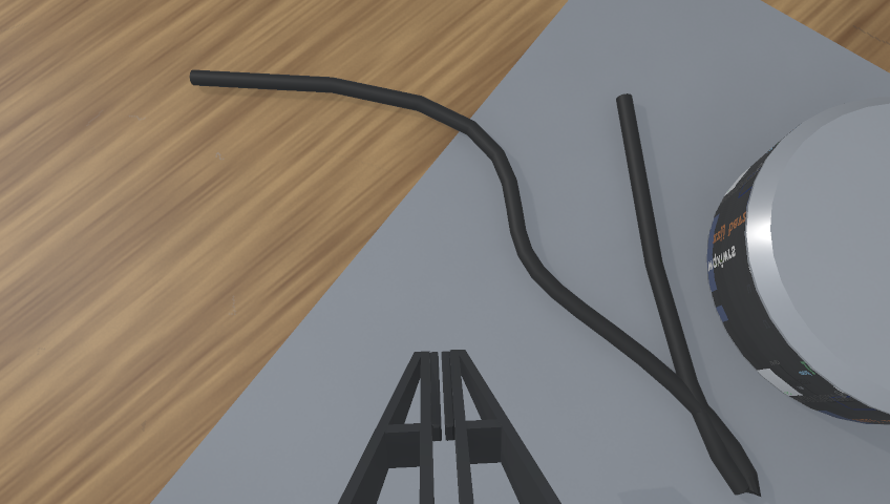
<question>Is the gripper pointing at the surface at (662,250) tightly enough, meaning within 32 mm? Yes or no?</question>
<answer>no</answer>
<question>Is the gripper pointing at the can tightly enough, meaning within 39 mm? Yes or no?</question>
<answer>no</answer>
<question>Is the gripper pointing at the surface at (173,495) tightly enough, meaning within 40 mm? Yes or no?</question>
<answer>no</answer>
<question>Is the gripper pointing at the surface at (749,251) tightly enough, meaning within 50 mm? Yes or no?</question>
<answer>no</answer>
